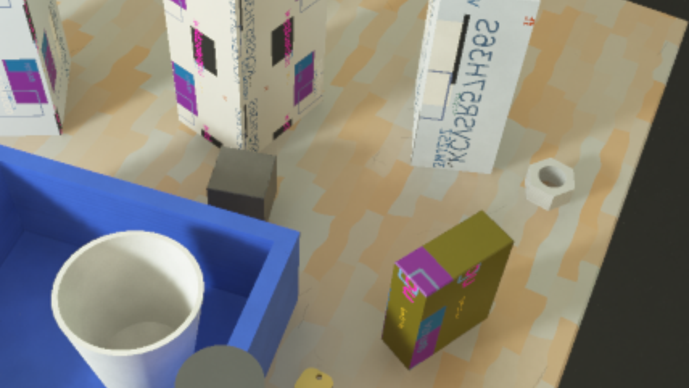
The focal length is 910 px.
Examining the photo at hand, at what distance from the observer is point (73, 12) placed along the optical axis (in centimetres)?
76.0

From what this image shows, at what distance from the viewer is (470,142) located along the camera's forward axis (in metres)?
0.65

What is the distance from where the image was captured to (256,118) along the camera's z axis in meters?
0.65

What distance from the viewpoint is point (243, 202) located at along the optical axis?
0.61m

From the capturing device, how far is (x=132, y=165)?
0.66 metres

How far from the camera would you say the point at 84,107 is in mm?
695

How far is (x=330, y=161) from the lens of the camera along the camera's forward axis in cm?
67.5
